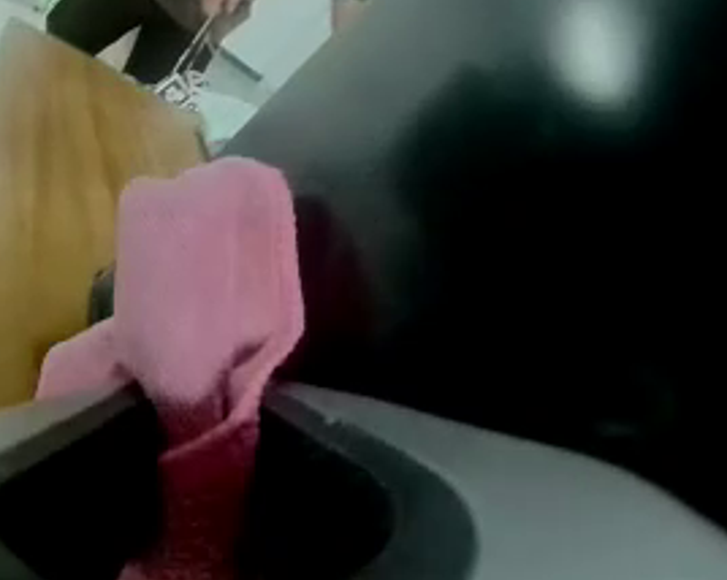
Prompt: Please tell me the depth of the cloth at (210, 285) as seen from the camera. I need it in cm. Roughly is fine.
Response: 9

Prompt: Give me the range from the camera to point (237, 277). I need it in cm. Roughly is fine.
Response: 10

Prompt: What's the z-distance of point (223, 315) from the camera (cm)? Roughly is fine.
Response: 10

Prompt: Is point (272, 36) farther from the camera than point (269, 299), or is it the other way around?
Response: point (272, 36)

Prompt: I want to know how far point (199, 342) is from the camera. I need it in cm. Roughly is fine.
Response: 9

Prompt: How far does the camera sit from point (210, 304) (cm)? Roughly is fine.
Response: 9

Prompt: How far from the camera would you say point (272, 226) is (cm)? Roughly is fine.
Response: 10

